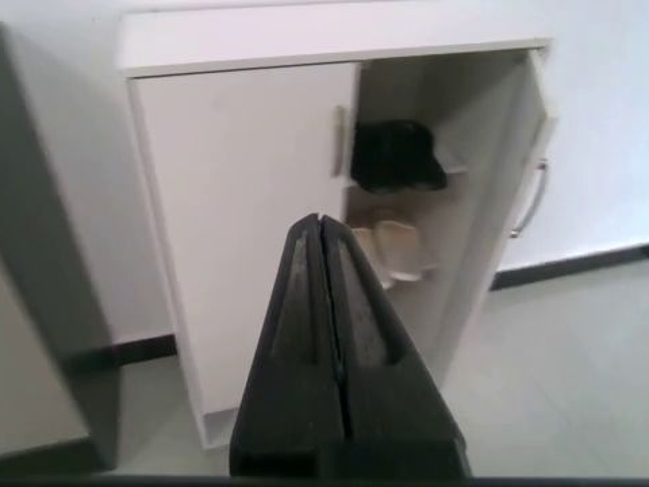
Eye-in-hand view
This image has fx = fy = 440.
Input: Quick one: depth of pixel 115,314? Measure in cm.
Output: The camera is 98.1 cm from pixel 115,314.
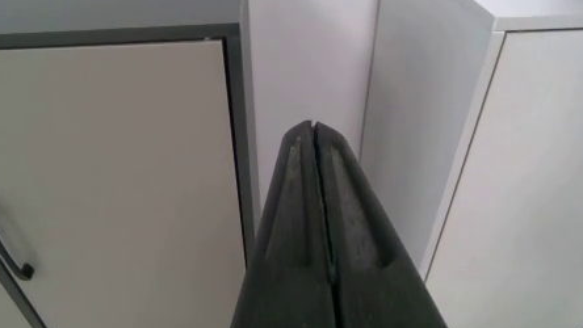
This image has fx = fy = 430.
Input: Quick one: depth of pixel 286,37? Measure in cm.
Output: The camera is 60.2 cm from pixel 286,37.
